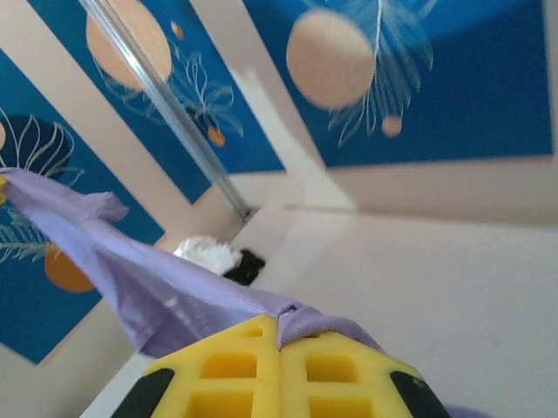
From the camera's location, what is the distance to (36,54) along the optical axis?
72.8cm

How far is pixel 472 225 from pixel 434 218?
7.7cm

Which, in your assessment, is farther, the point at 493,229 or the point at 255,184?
the point at 255,184

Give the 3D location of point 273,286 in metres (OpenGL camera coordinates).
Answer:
(-0.009, -0.174, -0.765)

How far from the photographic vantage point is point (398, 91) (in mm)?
558

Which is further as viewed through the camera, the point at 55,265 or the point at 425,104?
the point at 55,265

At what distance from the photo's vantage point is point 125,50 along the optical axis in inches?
33.39

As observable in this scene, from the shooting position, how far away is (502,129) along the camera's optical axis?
1.665ft

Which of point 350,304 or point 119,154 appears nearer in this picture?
point 350,304

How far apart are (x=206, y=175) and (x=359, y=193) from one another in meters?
0.48

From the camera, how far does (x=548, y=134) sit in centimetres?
47.7

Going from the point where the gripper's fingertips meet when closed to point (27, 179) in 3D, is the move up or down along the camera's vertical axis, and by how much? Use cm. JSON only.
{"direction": "up", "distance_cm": 7.4}

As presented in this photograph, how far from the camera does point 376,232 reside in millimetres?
741

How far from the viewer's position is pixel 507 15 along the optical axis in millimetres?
413

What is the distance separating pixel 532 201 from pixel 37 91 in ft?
3.23

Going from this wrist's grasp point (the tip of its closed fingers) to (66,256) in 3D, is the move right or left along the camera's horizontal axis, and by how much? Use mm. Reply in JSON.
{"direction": "left", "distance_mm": 485}

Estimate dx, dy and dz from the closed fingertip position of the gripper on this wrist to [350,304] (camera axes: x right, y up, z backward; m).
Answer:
(0.134, -0.142, -0.536)

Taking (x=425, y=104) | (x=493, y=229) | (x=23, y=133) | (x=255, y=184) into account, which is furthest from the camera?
(x=255, y=184)

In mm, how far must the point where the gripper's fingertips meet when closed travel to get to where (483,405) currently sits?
461

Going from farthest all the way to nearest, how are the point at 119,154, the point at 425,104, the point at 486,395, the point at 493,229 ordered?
the point at 119,154, the point at 493,229, the point at 425,104, the point at 486,395

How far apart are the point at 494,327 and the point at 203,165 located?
813 millimetres

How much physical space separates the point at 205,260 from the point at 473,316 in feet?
1.97

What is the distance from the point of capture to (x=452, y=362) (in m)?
0.47

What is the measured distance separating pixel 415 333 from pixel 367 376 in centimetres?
53.2

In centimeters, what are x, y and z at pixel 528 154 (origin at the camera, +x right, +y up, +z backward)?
(37.9, 8.2, -51.1)

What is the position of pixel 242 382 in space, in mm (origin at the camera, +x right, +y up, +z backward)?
(-6, -31, -61)

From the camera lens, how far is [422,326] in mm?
531
